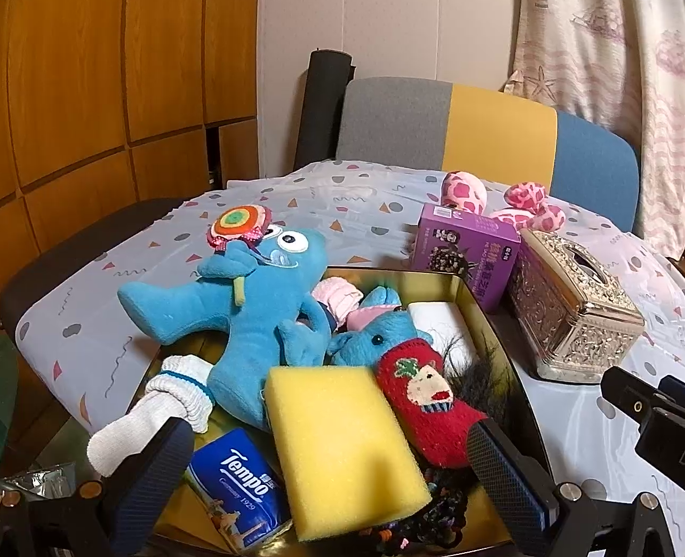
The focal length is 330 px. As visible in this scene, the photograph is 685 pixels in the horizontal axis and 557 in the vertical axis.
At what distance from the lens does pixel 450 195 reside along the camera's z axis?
1.447ft

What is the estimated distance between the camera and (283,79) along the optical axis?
1283 mm

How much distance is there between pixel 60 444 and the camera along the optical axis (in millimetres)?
606

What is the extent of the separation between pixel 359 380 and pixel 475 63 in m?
1.33

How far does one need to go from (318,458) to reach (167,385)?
0.390 feet

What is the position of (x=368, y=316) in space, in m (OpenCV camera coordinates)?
(0.024, 0.035, 0.301)

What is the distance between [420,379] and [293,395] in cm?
7.5

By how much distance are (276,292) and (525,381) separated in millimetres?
250

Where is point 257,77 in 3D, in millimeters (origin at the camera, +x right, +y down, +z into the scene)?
(-381, -966, 1302)

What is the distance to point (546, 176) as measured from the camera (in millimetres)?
884

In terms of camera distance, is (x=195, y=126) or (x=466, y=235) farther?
(x=195, y=126)

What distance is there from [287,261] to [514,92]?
1.24 metres

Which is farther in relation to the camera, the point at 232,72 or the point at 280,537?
the point at 232,72

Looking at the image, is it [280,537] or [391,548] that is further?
[280,537]

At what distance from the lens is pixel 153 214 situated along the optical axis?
2.173 feet

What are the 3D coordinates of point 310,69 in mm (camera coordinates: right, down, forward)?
(-116, -852, 1125)

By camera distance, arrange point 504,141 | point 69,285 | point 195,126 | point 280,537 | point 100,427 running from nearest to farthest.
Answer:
point 280,537 → point 100,427 → point 69,285 → point 504,141 → point 195,126

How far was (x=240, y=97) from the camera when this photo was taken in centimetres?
123.4

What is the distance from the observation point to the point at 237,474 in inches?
6.35

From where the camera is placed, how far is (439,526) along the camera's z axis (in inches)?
5.45

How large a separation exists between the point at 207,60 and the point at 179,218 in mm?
809

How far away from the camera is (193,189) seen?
1.12 m

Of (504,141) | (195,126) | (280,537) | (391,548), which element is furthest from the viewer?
(195,126)
